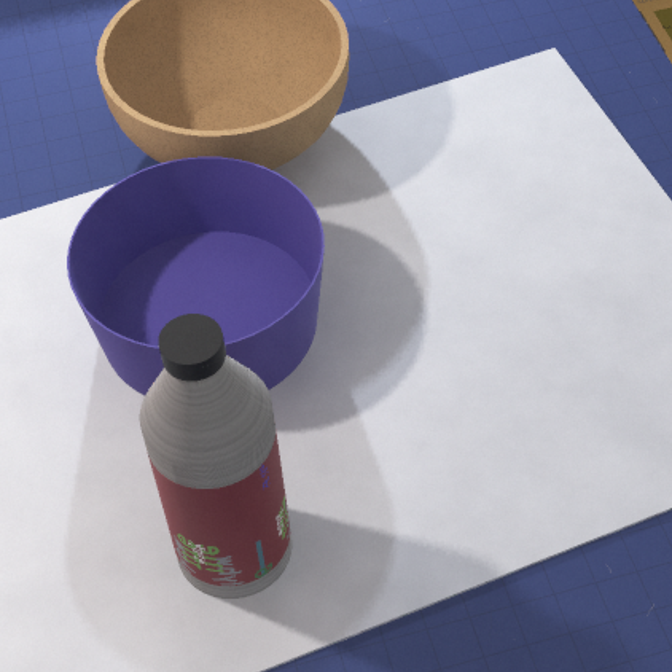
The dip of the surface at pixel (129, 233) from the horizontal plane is 83 deg.
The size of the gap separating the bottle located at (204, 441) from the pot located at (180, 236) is 6 centimeters.
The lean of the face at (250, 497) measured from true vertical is 0 deg.
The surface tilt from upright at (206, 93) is 57 deg.
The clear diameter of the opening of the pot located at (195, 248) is 15 centimeters.
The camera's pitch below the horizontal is 52 deg.
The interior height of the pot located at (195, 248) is 6 centimeters.
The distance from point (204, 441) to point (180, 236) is 30 centimeters.
